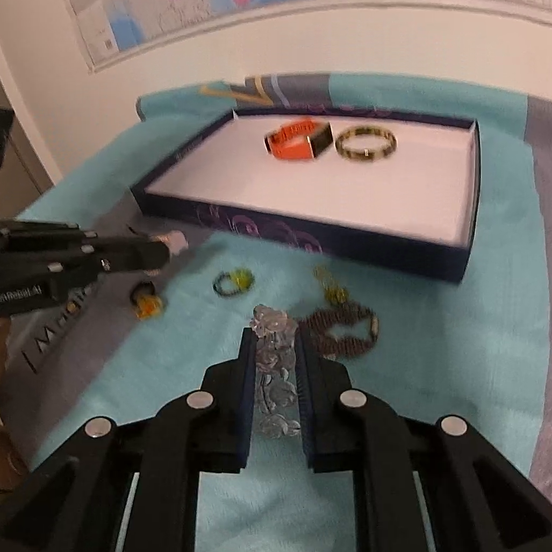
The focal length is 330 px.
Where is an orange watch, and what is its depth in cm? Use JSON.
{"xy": [311, 137], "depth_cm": 29.8}
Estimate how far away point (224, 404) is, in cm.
8.1
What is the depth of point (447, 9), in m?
0.253
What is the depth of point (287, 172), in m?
0.308
